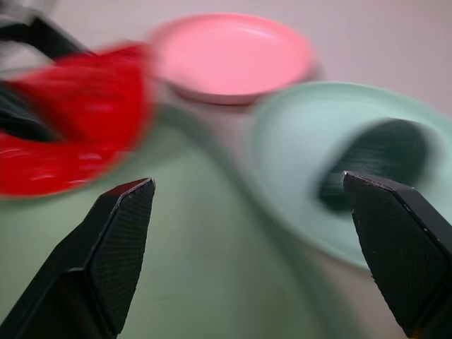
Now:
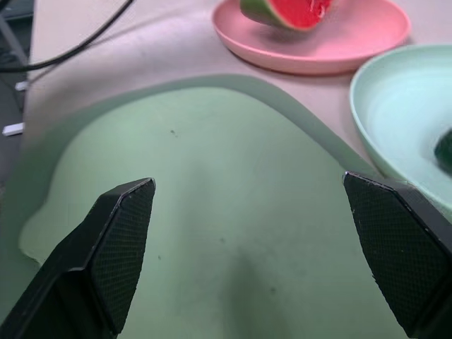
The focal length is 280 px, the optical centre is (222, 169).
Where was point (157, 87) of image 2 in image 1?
hidden
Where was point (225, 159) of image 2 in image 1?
hidden
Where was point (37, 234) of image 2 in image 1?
out of view
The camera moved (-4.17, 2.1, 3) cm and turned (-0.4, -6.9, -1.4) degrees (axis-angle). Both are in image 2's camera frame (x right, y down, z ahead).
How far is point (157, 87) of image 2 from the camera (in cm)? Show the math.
Same point in image 1: hidden, so can't triangulate
Estimated depth ~ 23.2 cm
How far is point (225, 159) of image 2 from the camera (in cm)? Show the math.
Same point in image 1: hidden, so can't triangulate
Estimated depth ~ 17.7 cm
